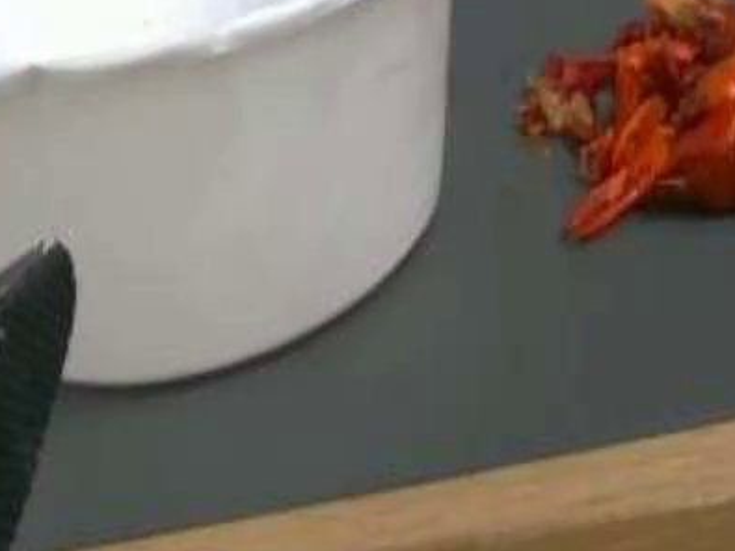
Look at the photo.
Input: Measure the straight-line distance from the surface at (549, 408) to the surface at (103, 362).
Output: 135 mm or so.
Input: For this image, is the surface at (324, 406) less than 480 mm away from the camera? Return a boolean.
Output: true
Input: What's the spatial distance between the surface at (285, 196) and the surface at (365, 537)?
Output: approx 77 mm
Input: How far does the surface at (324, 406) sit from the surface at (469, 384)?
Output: roughly 44 mm
